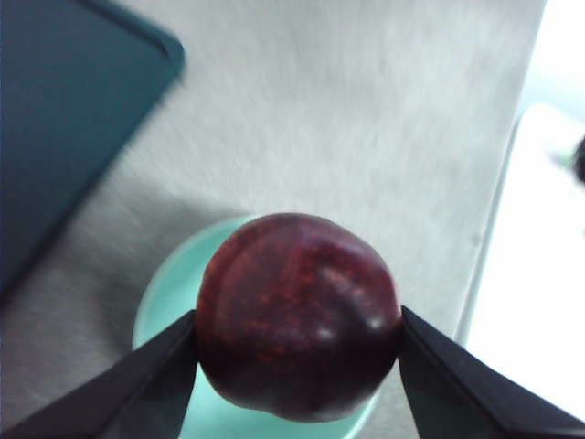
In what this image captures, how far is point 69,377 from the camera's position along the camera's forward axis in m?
0.224

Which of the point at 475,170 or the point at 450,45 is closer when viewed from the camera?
the point at 475,170

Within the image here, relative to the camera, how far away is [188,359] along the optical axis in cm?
10.9

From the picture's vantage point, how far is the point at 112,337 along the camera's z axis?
0.773 feet

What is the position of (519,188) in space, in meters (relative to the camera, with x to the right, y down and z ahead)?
(0.182, -0.026, 0.344)

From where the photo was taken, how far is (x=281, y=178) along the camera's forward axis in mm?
293

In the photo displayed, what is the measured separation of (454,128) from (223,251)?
11.42 inches

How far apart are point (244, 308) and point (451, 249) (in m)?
0.238

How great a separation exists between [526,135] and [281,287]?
34.1 cm

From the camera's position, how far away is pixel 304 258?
0.112 metres

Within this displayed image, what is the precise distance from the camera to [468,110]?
35.9cm

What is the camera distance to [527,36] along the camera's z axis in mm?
411

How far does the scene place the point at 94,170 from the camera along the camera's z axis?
0.259 m

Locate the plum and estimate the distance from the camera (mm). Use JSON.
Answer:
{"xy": [298, 315], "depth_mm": 107}

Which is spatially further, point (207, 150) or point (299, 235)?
point (207, 150)

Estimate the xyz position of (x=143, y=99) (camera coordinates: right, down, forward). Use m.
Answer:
(-0.105, -0.082, 0.282)

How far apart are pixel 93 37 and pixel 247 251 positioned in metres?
0.258

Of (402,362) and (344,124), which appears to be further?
(344,124)
